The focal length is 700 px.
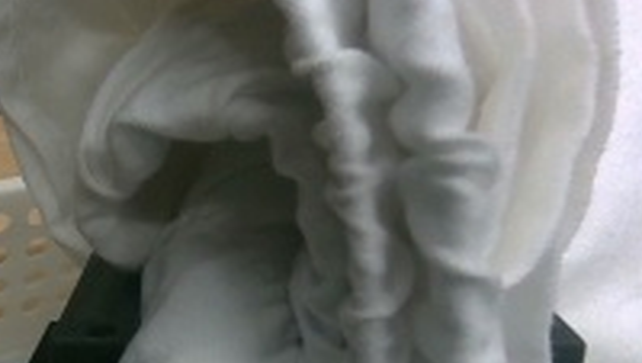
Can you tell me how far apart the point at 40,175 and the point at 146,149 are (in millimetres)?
19

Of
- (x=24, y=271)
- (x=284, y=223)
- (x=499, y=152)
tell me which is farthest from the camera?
(x=24, y=271)

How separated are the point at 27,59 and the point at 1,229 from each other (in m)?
0.16

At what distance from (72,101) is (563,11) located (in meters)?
0.05

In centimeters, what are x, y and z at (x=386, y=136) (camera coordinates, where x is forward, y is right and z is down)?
(6.0, 0.5, -0.4)

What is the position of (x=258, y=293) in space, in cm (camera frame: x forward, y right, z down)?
(7.5, -0.7, 1.2)

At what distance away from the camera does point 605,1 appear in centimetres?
6.8

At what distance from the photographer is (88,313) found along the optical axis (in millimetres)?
80

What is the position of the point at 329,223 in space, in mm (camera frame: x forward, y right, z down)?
(68, 1, 4)

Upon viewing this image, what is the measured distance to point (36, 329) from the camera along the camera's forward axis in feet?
0.87

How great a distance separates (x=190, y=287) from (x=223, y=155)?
0.057 ft

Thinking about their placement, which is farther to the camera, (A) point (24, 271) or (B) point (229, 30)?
(A) point (24, 271)

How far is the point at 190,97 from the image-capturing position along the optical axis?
71mm

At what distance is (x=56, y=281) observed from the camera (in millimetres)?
257

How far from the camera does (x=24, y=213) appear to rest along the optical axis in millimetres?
228

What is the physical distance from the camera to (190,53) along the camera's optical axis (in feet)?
0.24

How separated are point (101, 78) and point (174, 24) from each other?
0.01 m

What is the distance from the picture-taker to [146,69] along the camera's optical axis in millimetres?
74

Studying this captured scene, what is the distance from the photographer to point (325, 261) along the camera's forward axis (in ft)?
0.23

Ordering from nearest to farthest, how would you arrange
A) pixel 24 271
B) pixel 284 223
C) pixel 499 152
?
pixel 499 152
pixel 284 223
pixel 24 271

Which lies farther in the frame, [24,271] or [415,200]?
[24,271]

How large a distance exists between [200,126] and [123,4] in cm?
1.9

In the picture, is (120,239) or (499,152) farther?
(120,239)
